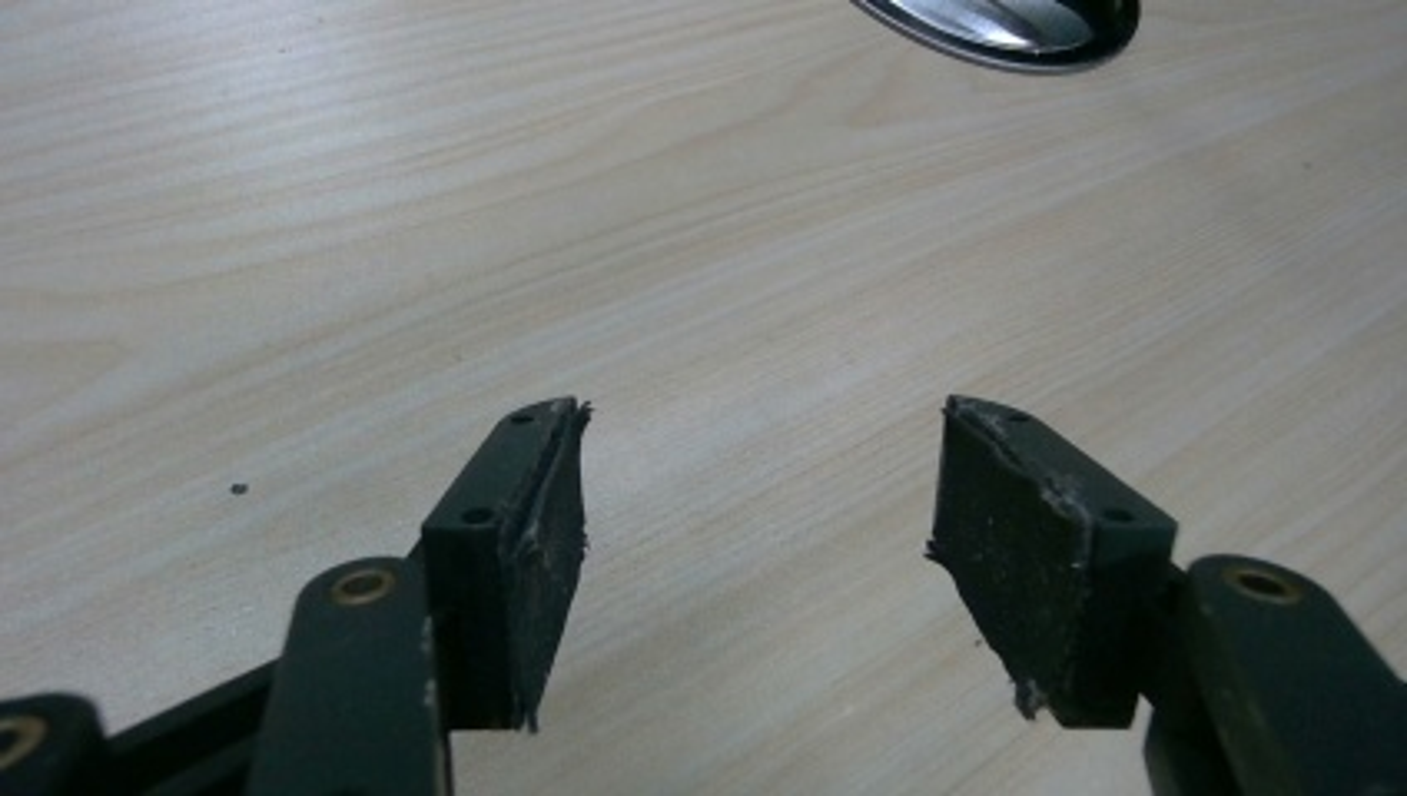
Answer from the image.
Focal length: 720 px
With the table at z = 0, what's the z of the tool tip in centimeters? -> 5.0cm
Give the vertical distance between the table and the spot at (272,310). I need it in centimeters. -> 0.0cm
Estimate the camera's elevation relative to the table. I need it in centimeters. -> 15.0cm
